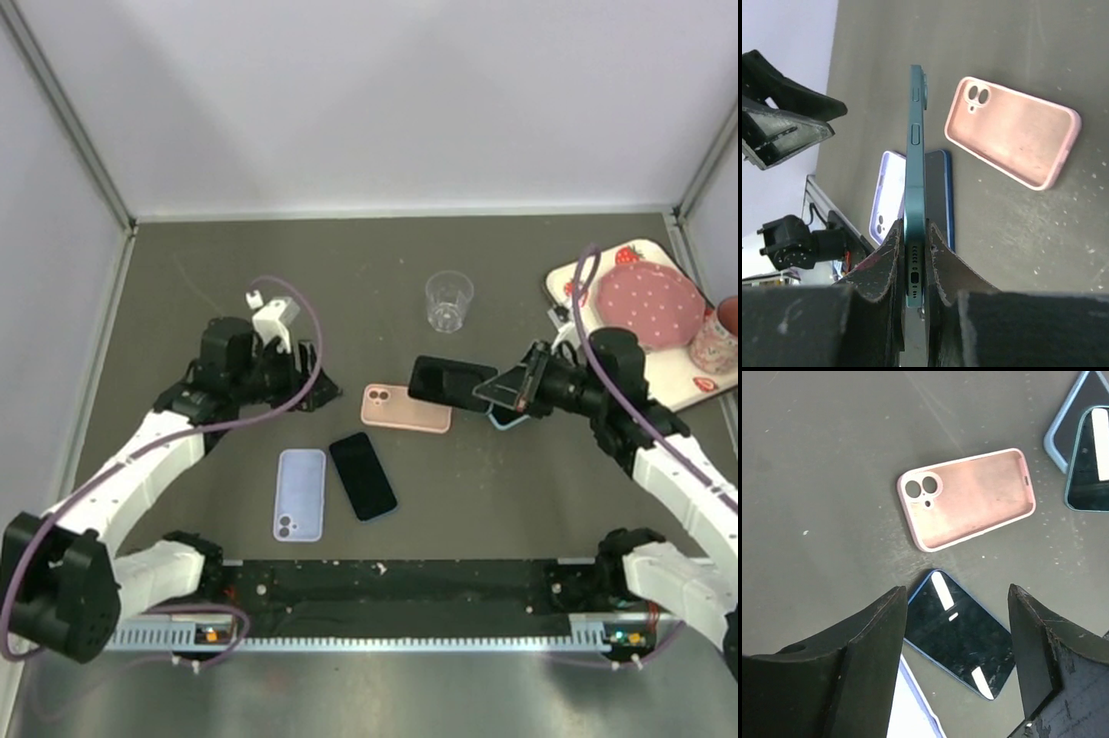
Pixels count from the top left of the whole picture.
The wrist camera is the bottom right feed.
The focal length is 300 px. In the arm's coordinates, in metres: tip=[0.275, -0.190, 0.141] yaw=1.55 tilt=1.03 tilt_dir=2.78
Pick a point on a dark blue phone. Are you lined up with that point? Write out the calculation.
Dark blue phone: pixel (958, 635)
Where the gripper would land, going straight down: (885, 586)
Error right in the picture ≈ 0.071 m
Error up in the picture ≈ -0.049 m
Picture right, in the arm's axes = (cos(yaw), sin(yaw)) = (cos(1.55), sin(1.55)) = (0.021, 1.000)
Picture up, in the arm's axes = (-sin(yaw), cos(yaw)) = (-1.000, 0.021)
Move = error right × picture right + error up × picture up = 0.071 × (0.021, 1.000) + (-0.049) × (-1.000, 0.021) = (0.050, 0.070) m
New position = tip + move = (0.275, -0.190) + (0.050, 0.070) = (0.325, -0.120) m
Length of the move = √(0.050² + 0.070²) = 0.086 m
Lined up (within 0.02 m)? 0.086 ≥ 0.02, so no
